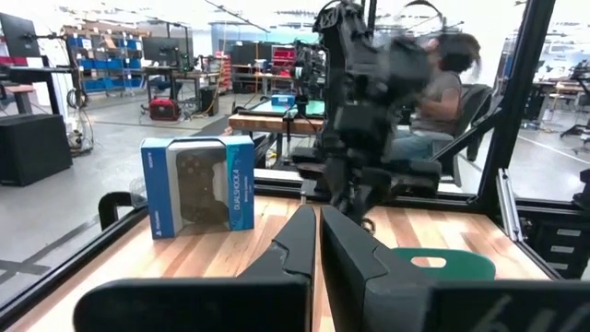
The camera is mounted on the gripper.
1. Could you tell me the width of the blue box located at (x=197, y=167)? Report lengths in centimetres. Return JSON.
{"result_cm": 17.5}
